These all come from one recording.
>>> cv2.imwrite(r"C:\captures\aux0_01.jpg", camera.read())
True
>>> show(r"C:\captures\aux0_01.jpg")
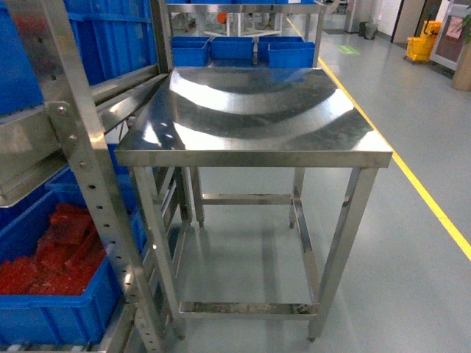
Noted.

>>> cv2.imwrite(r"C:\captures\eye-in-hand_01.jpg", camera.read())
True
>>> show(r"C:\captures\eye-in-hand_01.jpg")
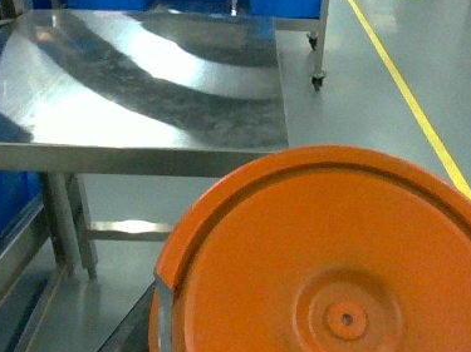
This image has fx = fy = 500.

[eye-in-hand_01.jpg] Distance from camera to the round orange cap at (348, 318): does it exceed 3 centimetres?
yes
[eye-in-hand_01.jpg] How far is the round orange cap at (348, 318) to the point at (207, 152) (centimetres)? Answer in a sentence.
The Euclidean distance from the round orange cap at (348, 318) to the point at (207, 152) measures 52.5 centimetres.
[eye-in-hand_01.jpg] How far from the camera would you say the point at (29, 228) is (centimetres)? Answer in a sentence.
The point at (29, 228) lies at roughly 129.2 centimetres from the camera.
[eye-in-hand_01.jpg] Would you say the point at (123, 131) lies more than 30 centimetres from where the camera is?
yes
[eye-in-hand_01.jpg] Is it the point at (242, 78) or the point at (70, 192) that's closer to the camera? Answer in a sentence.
Looking at the point at (242, 78) and the point at (70, 192), what sits nearer the lens is the point at (242, 78).
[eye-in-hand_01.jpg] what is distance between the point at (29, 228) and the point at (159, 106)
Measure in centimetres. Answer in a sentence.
Measured in 3D, the distance from the point at (29, 228) to the point at (159, 106) is 76.8 centimetres.
